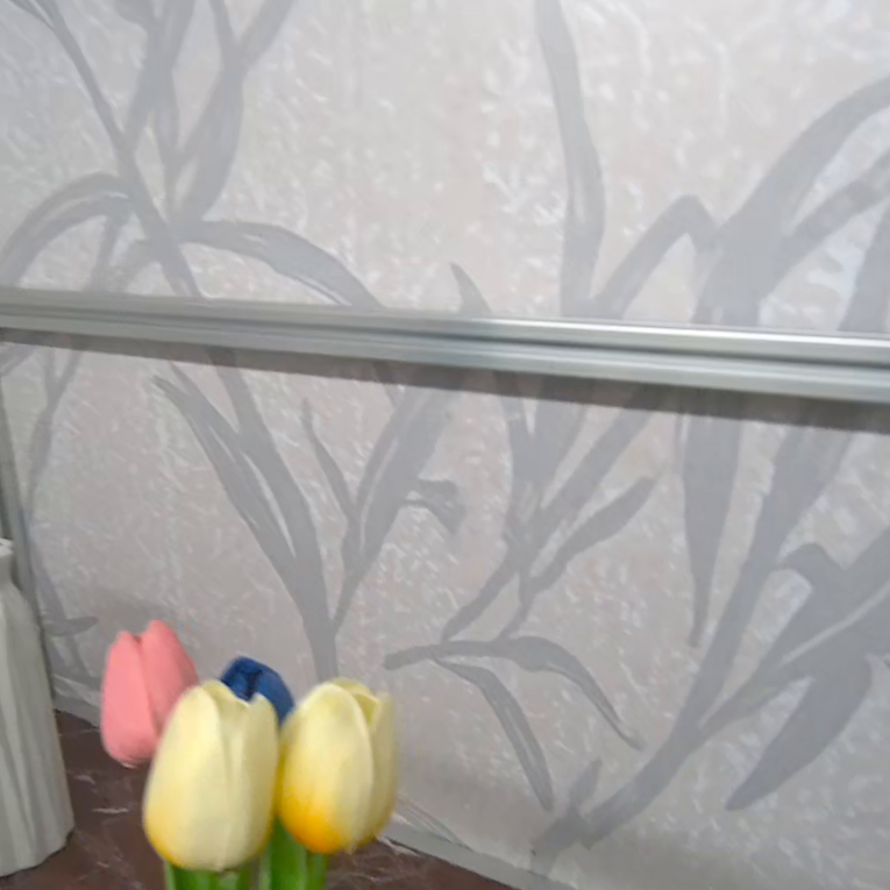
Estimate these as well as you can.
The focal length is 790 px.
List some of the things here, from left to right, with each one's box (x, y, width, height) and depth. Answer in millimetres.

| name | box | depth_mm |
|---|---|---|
| pink tulip | [100, 620, 98, 147] | 268 |
| yellow tulip | [143, 681, 134, 190] | 196 |
| yellow tulip | [278, 679, 120, 175] | 207 |

